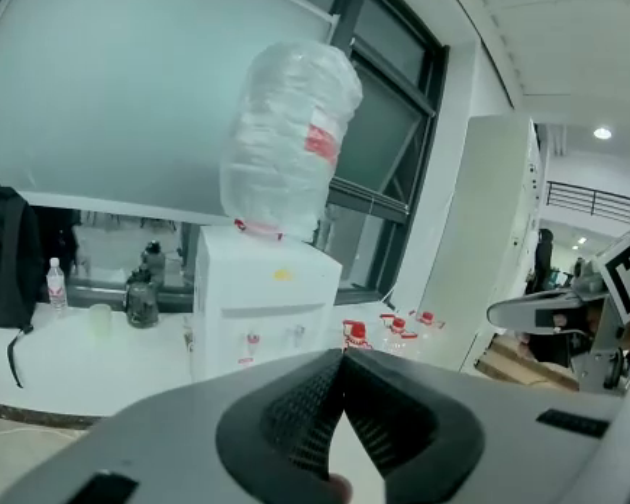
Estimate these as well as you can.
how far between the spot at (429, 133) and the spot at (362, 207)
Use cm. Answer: Around 82.4 centimetres, point to point.
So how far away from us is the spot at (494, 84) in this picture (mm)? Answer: 1242 millimetres, roughly.
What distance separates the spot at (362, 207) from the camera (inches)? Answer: Maybe 49.3 inches.
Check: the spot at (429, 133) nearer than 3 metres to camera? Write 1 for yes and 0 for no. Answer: 1
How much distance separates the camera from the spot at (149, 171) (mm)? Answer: 749 millimetres from the camera.
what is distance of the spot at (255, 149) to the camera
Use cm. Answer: It's about 39.6 centimetres away.
